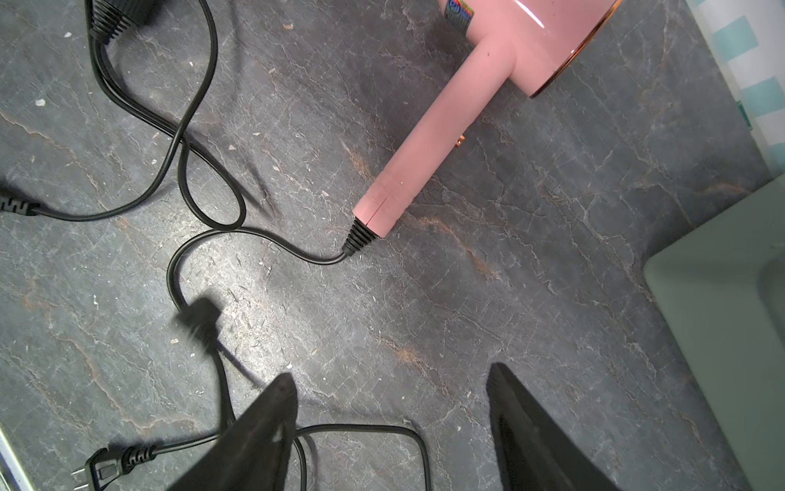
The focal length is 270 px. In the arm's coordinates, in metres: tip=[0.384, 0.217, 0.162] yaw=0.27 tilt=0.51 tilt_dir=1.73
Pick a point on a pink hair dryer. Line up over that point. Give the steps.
Pink hair dryer: pixel (527, 36)
Spot straight below the gripper: (377, 306)
Error right in the picture ≈ 0.101 m
Error up in the picture ≈ 0.187 m
Picture right, in the arm's axes = (cos(yaw), sin(yaw)) = (cos(0.27), sin(0.27)) = (0.964, 0.267)
Picture up, in the arm's axes = (-sin(yaw), cos(yaw)) = (-0.267, 0.964)
Move = error right · picture right + error up · picture up = 0.101 · (0.964, 0.267) + 0.187 · (-0.267, 0.964) = (0.047, 0.207) m
Goal = tip + move = (0.384, 0.217) + (0.047, 0.207) = (0.431, 0.424) m
Length of the move = √(0.047² + 0.207²) = 0.212 m
Lined up before moving (within 0.02 m)? 0.212 ≥ 0.02, so no
